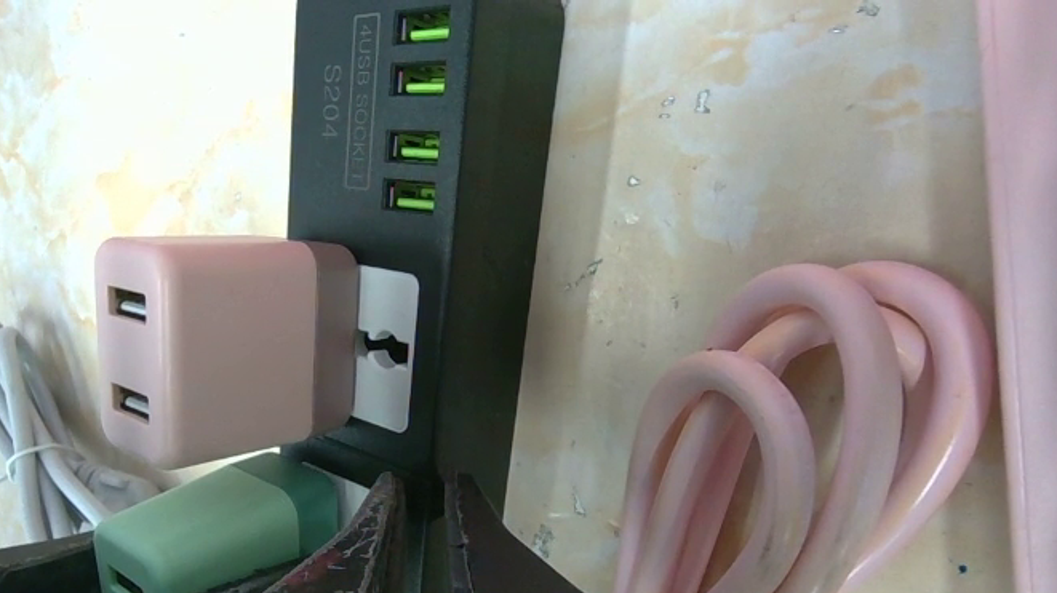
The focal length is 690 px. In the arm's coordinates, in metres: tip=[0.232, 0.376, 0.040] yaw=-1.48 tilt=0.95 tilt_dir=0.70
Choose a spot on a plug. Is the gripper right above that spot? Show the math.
Plug: at (227, 310)
Where the gripper would land: (432, 483)
Offset right in the image ≈ -0.015 m
Offset up in the image ≈ 0.037 m
Image right, in the arm's axes = (cos(yaw), sin(yaw)) = (cos(-1.48), sin(-1.48)) = (0.091, -0.996)
Image up, in the arm's axes = (-sin(yaw), cos(yaw)) = (0.996, 0.091)
Move = offset right × image right + offset up × image up = -0.015 × (0.091, -0.996) + 0.037 × (0.996, 0.091) = (0.035, 0.018) m
New position = tip + move = (0.232, 0.376) + (0.035, 0.018) = (0.267, 0.394) m
Distance to move = √(0.035² + 0.018²) = 0.039 m
Lined up (within 0.02 m)? 0.039 ≥ 0.02, so no
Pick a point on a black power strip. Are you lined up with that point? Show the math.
Black power strip: at (424, 75)
Where the gripper would land: (432, 483)
Offset right in the image ≈ 0.001 m
Offset up in the image ≈ 0.082 m
Image right, in the arm's axes = (cos(yaw), sin(yaw)) = (cos(-1.48), sin(-1.48)) = (0.091, -0.996)
Image up, in the arm's axes = (-sin(yaw), cos(yaw)) = (0.996, 0.091)
Move = offset right × image right + offset up × image up = 0.001 × (0.091, -0.996) + 0.082 × (0.996, 0.091) = (0.082, 0.006) m
New position = tip + move = (0.232, 0.376) + (0.082, 0.006) = (0.314, 0.382) m
Distance to move = √(0.082² + 0.006²) = 0.082 m
Lined up (within 0.02 m)? 0.082 ≥ 0.02, so no
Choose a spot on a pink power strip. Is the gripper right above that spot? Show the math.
Pink power strip: at (1056, 43)
Where the gripper would land: (432, 483)
Offset right in the image ≈ 0.095 m
Offset up in the image ≈ 0.071 m
Image right, in the arm's axes = (cos(yaw), sin(yaw)) = (cos(-1.48), sin(-1.48)) = (0.091, -0.996)
Image up, in the arm's axes = (-sin(yaw), cos(yaw)) = (0.996, 0.091)
Move = offset right × image right + offset up × image up = 0.095 × (0.091, -0.996) + 0.071 × (0.996, 0.091) = (0.079, -0.088) m
New position = tip + move = (0.232, 0.376) + (0.079, -0.088) = (0.311, 0.288) m
Distance to move = √(0.079² + (-0.088)²) = 0.118 m
Lined up (within 0.02 m)? 0.118 ≥ 0.02, so no
